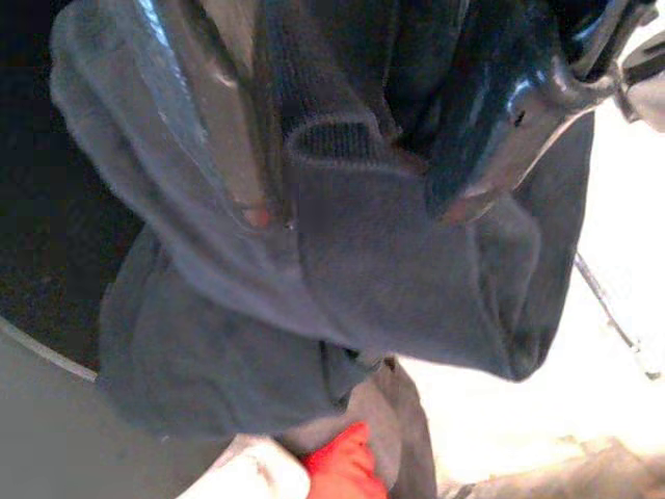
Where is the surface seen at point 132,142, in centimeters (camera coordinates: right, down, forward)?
(-6.6, -3.8, 13.5)

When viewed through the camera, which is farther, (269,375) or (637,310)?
(637,310)

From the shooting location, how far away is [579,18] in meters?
0.06

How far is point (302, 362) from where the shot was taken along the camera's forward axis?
8.90 inches

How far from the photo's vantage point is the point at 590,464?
108.6cm

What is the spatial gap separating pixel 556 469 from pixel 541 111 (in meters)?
1.35

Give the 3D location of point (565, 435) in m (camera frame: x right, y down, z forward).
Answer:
(0.599, 0.459, 1.055)

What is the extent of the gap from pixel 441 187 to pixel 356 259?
0.179 feet

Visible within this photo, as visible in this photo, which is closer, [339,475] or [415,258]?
[415,258]

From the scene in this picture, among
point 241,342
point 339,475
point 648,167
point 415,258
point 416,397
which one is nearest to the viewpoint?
point 415,258

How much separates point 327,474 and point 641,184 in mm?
755

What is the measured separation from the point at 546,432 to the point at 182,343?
1.12 meters

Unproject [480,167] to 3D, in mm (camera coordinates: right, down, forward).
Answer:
(26, -16, 73)

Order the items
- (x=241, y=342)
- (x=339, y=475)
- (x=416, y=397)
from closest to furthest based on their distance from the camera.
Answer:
1. (x=241, y=342)
2. (x=339, y=475)
3. (x=416, y=397)

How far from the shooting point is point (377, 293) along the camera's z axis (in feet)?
0.47

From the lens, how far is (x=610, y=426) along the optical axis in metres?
1.02

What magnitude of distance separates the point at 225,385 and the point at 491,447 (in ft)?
3.60

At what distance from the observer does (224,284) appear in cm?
15.5

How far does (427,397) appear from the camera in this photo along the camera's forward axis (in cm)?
106.9

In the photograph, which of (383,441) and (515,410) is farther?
(515,410)

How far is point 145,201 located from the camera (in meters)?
0.14

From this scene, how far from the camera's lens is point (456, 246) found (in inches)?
5.28

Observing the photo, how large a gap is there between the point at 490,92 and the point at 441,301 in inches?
3.49
